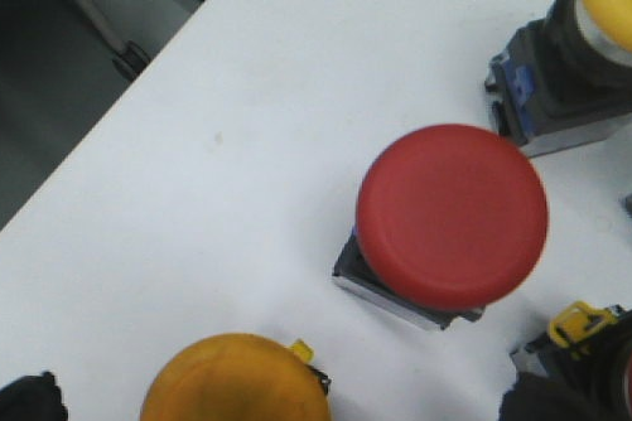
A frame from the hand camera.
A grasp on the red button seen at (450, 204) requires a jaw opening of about 3.7 centimeters.
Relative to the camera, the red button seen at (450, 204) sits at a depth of 12.4 centimeters.
